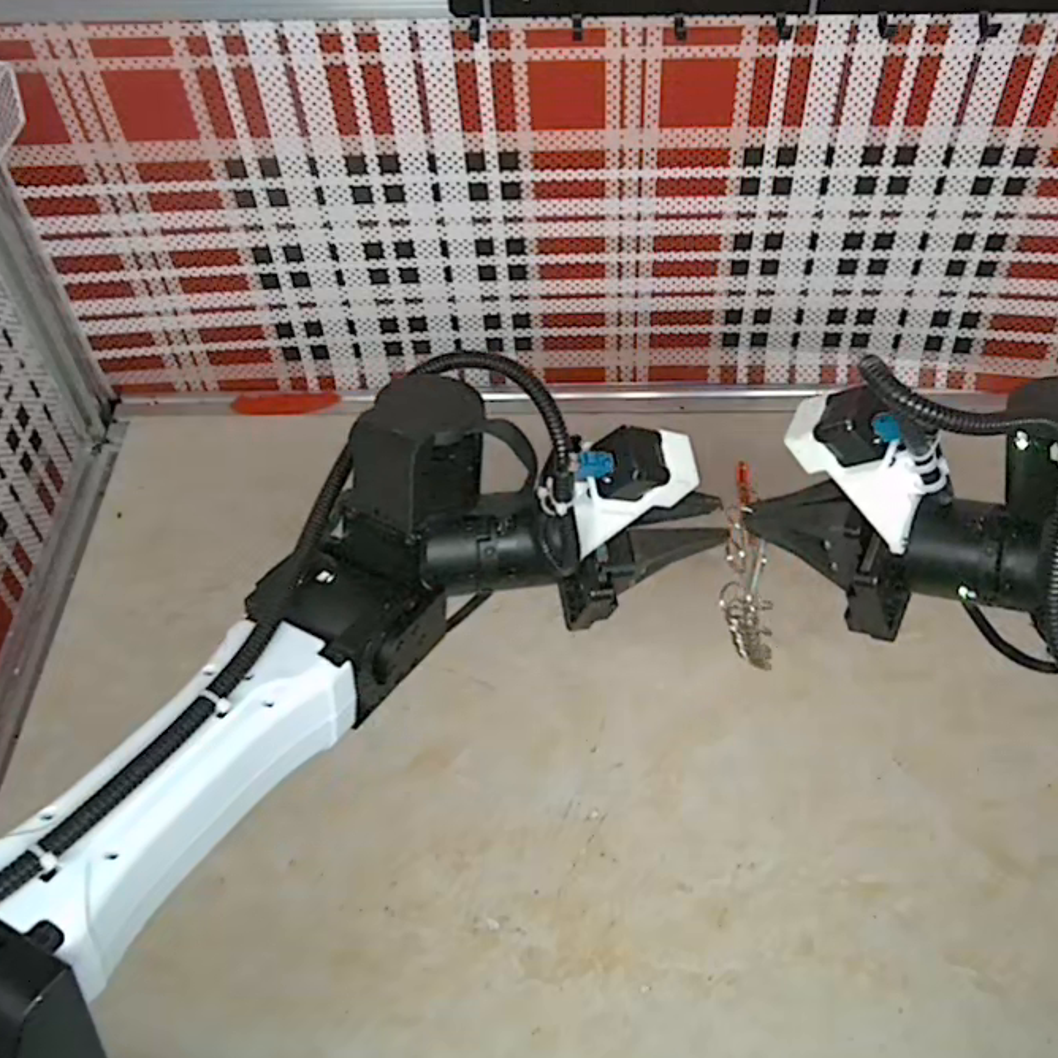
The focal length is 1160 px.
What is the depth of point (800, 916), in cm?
88.8
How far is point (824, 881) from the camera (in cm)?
90.5
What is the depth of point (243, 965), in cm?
87.5
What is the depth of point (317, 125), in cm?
104.5
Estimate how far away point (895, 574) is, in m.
0.639
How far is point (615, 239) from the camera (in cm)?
115.4
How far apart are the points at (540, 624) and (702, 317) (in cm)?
63.9
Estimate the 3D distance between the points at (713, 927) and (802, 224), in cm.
66.7
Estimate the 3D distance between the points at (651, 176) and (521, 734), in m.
0.531
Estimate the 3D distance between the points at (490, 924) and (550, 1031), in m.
0.092
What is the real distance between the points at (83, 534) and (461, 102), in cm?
56.5
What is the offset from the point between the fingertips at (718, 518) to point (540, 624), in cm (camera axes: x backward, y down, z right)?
1.1, 6.4, -10.8
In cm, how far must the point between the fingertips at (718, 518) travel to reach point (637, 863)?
34.6
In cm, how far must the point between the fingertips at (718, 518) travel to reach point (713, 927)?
35.9
